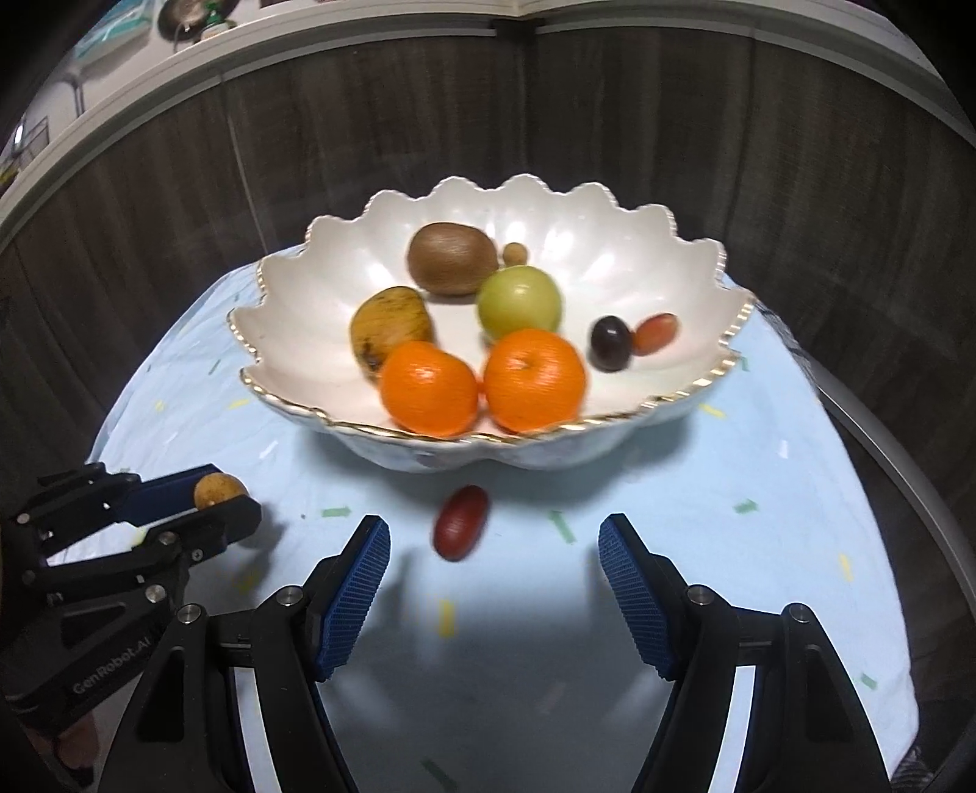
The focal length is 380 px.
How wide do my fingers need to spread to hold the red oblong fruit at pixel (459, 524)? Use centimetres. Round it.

2 centimetres.

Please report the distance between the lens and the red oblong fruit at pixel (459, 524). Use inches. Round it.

5 inches.

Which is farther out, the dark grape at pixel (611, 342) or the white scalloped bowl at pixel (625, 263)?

The white scalloped bowl.

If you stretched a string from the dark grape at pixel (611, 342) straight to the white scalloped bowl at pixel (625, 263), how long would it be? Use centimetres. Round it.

10 centimetres.

